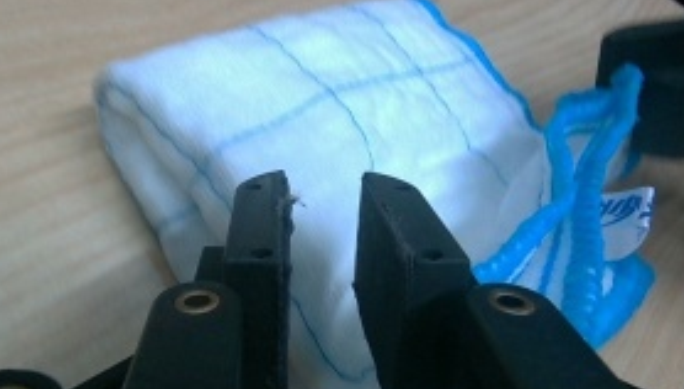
<question>From the camera, how far is point 441,227?</question>
<answer>~81 millimetres</answer>
<question>How much distance separates the camera from point 441,193?</question>
<answer>~138 millimetres</answer>
<question>What's the depth to point 303,84?</question>
<answer>~139 millimetres</answer>
